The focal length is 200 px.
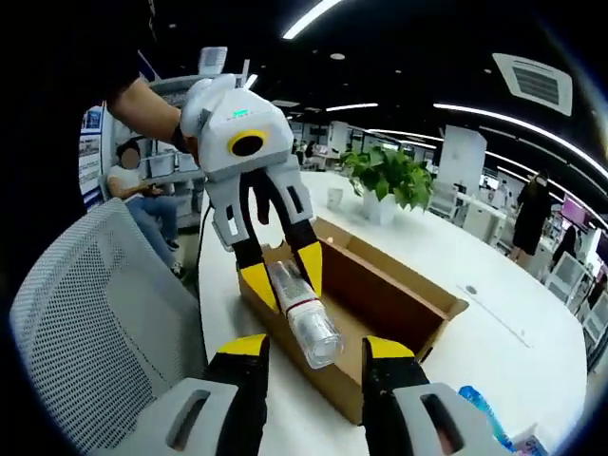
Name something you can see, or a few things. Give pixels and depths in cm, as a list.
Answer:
- potted plant [391,180]: 63.1 cm
- open cardboard shoe box [380,314]: 30.1 cm

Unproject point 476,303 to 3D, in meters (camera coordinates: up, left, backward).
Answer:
(-0.150, -0.411, -0.368)

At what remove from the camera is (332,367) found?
0.17m

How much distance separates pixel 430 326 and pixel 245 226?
0.862 feet

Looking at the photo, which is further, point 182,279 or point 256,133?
point 182,279

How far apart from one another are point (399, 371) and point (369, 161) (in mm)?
699

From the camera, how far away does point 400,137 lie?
5.21 m

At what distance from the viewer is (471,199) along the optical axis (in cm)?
247.9

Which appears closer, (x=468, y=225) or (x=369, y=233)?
(x=369, y=233)

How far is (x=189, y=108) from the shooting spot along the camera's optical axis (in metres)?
0.10

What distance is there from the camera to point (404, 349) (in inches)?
3.17

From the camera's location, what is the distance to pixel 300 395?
0.20 m

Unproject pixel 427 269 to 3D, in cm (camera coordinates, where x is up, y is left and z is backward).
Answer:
(-7.1, -31.6, -49.4)

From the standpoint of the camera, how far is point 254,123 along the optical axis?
0.11m

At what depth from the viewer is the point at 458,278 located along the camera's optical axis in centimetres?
46.4

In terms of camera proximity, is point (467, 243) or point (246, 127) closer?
point (246, 127)

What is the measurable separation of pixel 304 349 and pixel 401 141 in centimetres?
669.2

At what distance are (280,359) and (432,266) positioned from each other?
48.3cm
